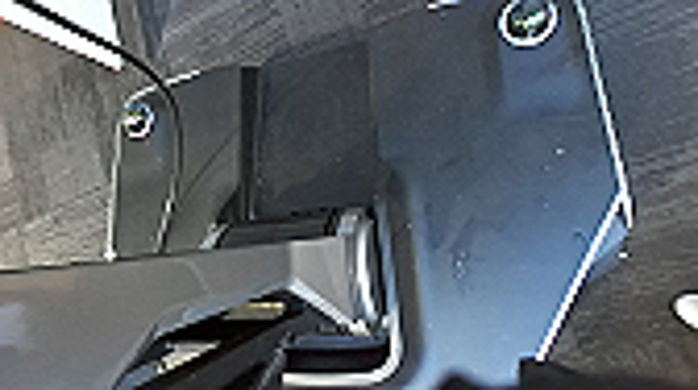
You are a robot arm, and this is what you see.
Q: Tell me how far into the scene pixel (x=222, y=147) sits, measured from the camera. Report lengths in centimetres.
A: ~49.6 cm
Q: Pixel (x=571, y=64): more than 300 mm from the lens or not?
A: yes
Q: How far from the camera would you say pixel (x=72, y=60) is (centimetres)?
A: ~99.0 cm
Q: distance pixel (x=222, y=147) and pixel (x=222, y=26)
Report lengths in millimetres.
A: ~494 mm
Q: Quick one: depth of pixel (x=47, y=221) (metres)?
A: ~0.986 m
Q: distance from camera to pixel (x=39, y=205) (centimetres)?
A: ~100.1 cm
